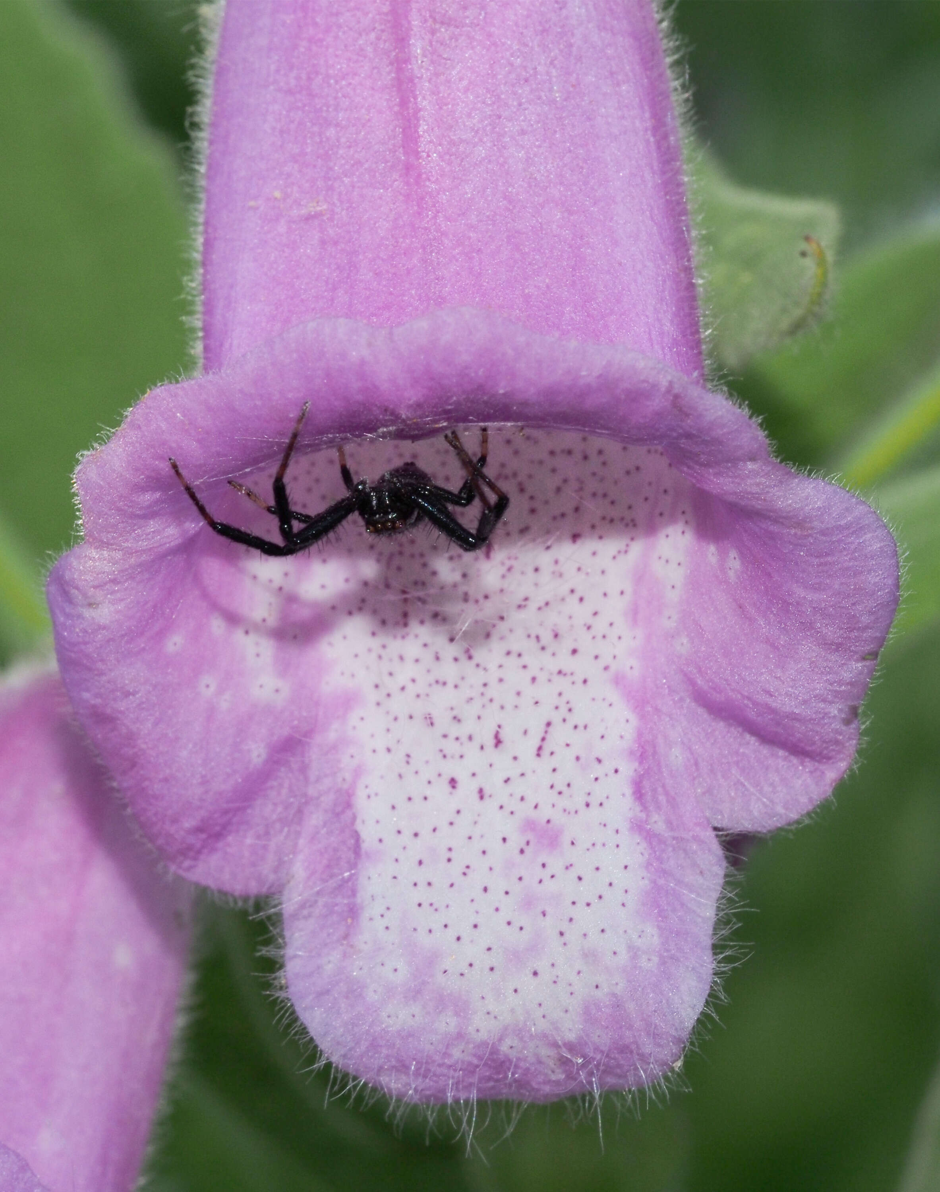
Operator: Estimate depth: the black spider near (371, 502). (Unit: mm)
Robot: 102 mm
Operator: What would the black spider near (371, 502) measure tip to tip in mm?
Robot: 13 mm
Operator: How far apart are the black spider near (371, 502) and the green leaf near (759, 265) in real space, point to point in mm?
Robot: 21 mm
